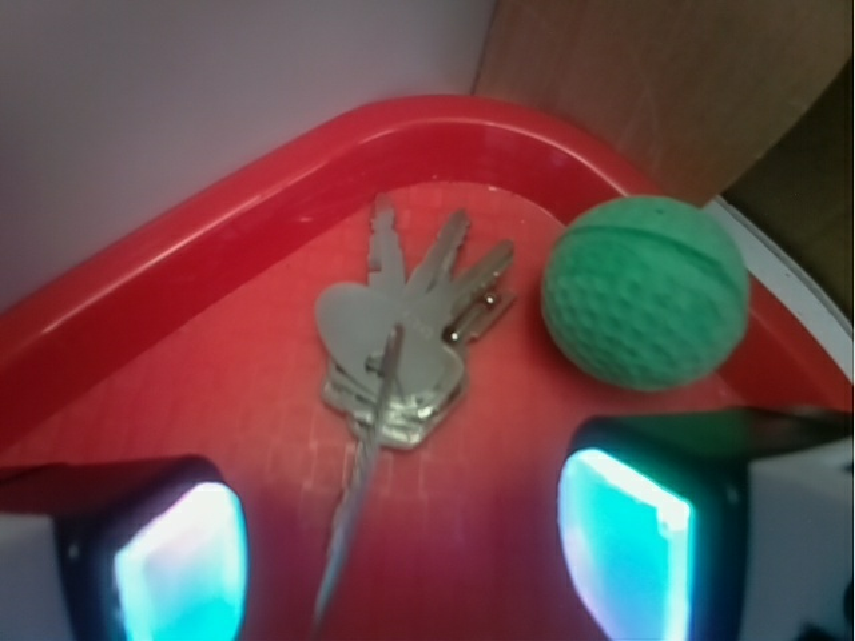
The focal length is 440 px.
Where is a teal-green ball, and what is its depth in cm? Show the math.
Location: (644, 293)
Edges: (541, 293), (750, 293)
Size in pixels = 750 − 541 = 209 px
Real size ≈ 3.8 cm
Depth = focal length × real size ÷ size in pixels = 440 × 3.8 ÷ 209 = 8.0 cm
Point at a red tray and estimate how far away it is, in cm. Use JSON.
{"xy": [269, 200], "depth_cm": 10.2}
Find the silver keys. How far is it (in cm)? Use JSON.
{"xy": [394, 341], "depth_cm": 10.1}
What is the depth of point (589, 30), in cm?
10.0
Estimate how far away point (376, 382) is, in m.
0.097
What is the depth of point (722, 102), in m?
0.087
